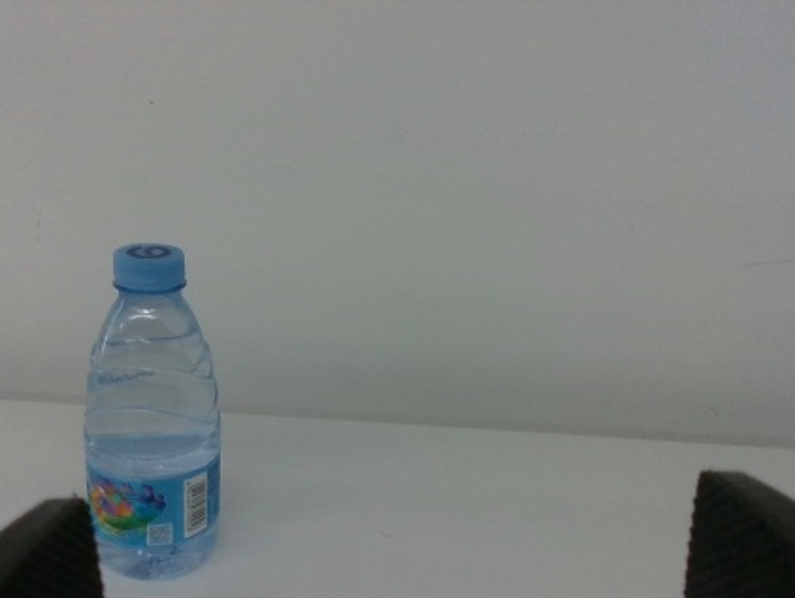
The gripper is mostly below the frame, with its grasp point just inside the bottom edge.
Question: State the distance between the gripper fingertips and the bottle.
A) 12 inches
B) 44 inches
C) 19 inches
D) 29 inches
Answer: A

